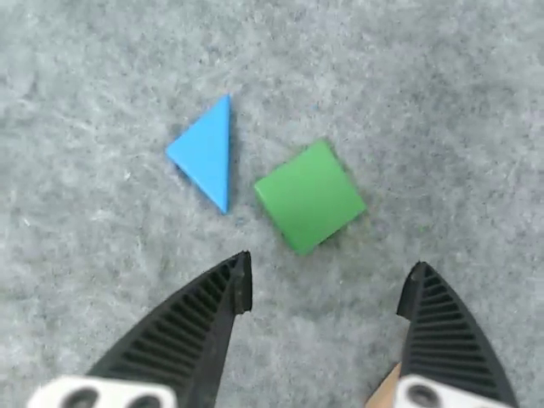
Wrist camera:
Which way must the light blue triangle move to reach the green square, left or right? right
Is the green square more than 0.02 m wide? Yep.
